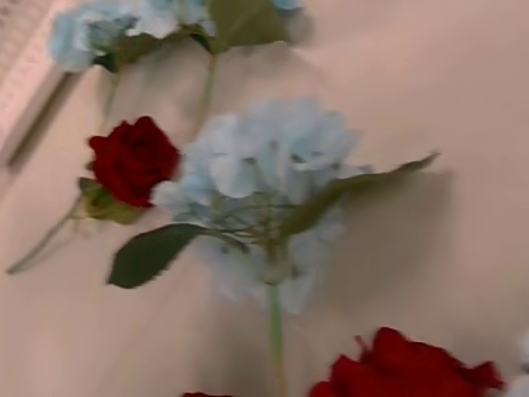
To slide the red flower near 129,163 to the nearest side edge of the photo, which way should it move, left or right?
A) left
B) right

A

Where would the bloom near 76,38 land, top or bottom, once the image is given a quarter-turn clockwise?
A) bottom
B) top

B

Viewing this photo on a small screen that starts at the top and scrolls down, which of the red flower near 129,163 or the bloom near 76,38 comes into view first?
A) the red flower
B) the bloom

B

